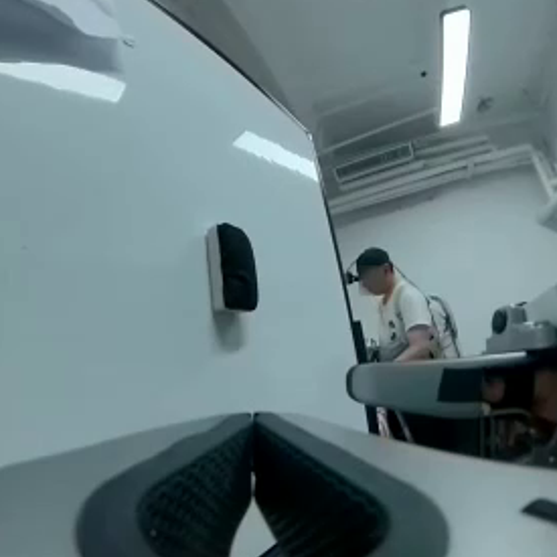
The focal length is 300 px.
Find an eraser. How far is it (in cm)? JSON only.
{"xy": [237, 268], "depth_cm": 37.8}
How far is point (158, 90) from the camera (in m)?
0.401
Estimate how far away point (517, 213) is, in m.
2.986
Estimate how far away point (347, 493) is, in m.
0.062
